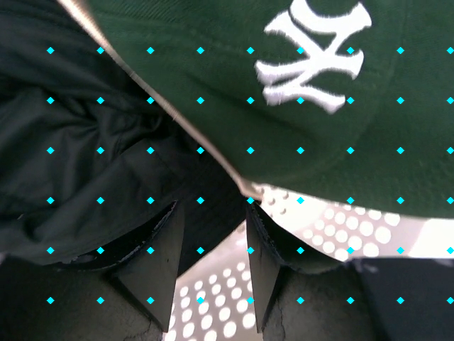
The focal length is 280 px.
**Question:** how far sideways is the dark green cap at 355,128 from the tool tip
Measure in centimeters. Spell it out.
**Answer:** six centimetres to the right

